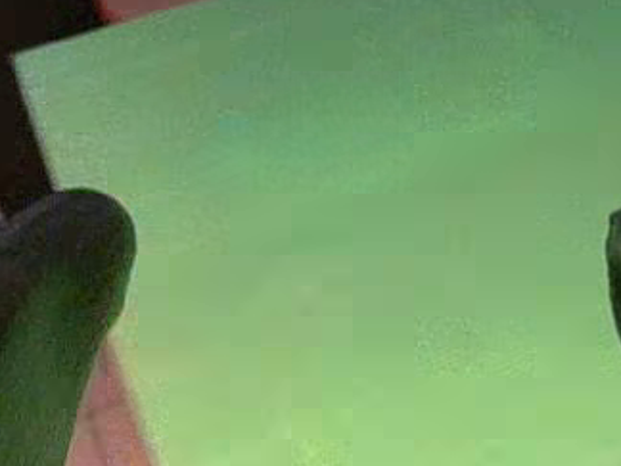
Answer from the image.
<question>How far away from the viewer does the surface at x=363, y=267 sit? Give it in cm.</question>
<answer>The depth is 36.8 cm.</answer>
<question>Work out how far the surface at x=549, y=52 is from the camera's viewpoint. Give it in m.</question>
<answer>0.485 m from the camera.</answer>
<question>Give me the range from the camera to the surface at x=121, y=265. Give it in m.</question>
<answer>Looks like 0.101 m.</answer>
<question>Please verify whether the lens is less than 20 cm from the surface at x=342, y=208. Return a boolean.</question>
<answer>False</answer>
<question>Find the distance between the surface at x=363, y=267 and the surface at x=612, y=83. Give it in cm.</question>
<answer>Roughly 20.3 cm.</answer>
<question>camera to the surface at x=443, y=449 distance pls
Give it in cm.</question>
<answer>It's about 29.7 cm away.</answer>
